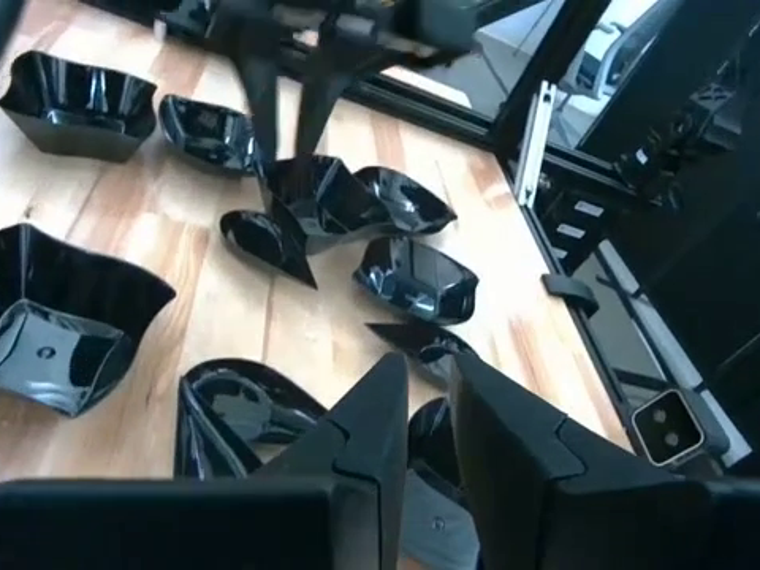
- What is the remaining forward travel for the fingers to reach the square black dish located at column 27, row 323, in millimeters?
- Approx. 135 millimeters.
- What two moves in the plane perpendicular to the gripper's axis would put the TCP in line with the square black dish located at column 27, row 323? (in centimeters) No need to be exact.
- Move the gripper 19 centimeters left and 5 centimeters down.
